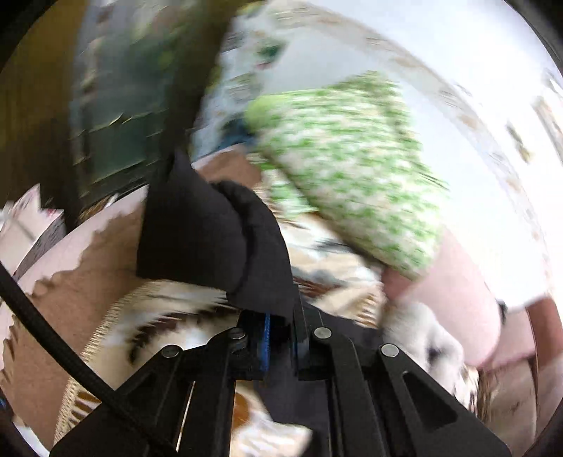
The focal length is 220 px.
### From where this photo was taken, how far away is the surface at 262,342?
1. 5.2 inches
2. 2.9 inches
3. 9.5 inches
2

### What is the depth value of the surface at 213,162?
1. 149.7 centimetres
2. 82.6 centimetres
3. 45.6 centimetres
3

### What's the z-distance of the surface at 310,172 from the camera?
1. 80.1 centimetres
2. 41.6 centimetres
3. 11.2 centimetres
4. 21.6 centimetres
2

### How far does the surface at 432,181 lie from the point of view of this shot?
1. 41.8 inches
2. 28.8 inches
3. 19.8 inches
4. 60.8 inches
3

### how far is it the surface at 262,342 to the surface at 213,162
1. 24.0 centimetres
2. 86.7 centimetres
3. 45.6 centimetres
3

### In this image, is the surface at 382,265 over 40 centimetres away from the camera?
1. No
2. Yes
2

